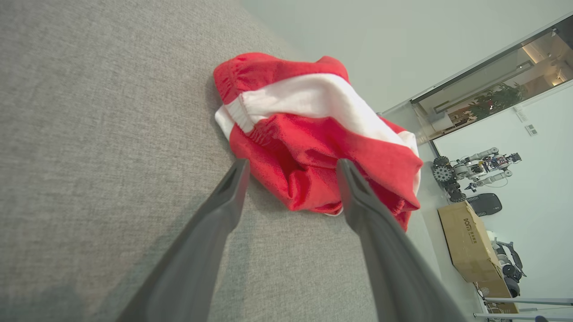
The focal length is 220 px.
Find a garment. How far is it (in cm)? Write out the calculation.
Location: (297, 122)
Edges: (270, 190), (360, 98)
Span in pixels = √((360 − 270)² + (190 − 98)²) = 129 px
Actual span ≈ 7.8 cm
Distance from the camera = focal length × actual span / span in pixels = 220 × 7.8 / 129 = 13.3 cm
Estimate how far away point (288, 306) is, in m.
0.142
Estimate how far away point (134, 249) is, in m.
0.096
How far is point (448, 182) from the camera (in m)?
2.812
